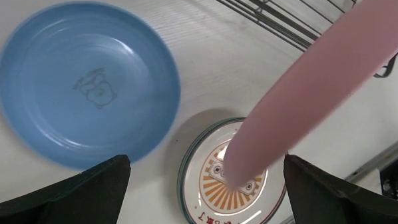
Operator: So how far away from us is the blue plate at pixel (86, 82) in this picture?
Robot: 32.0 centimetres.
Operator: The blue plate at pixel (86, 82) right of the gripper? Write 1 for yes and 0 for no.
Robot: 0
